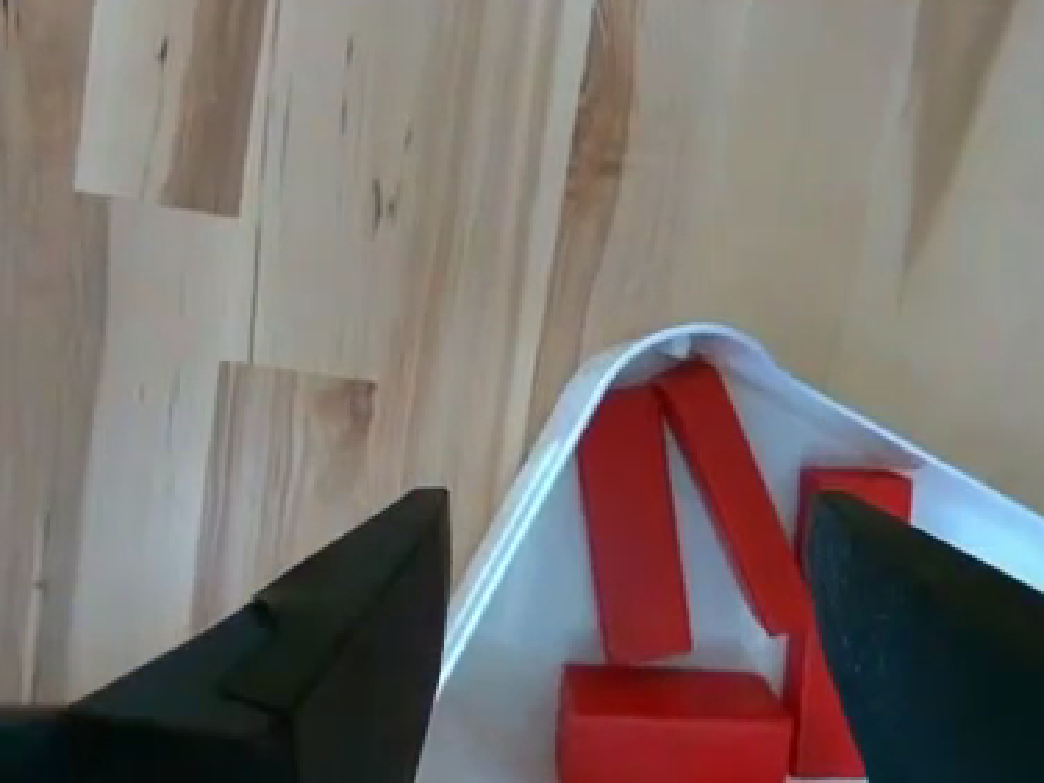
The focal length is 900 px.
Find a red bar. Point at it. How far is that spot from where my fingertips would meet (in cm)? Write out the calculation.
Where the fingertips would meet: at (644, 538), depth ~ 11.0 cm
Red bar: at (626, 484), depth ~ 25.5 cm
Forward = object depth - fingertip depth = 25.5 - 11.0 = 14.5 cm
Right of the fingertips ~ 0.8 cm
Down from the fingertips ~ 1.0 cm
Total distance = sqrt(forward**2 + right**2 + down**2) = sqrt(14.5**2 + 0.8**2 + 1.0**2) = 14.6 cm
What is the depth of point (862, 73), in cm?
26.2
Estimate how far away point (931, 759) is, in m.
0.08
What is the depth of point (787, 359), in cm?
26.9
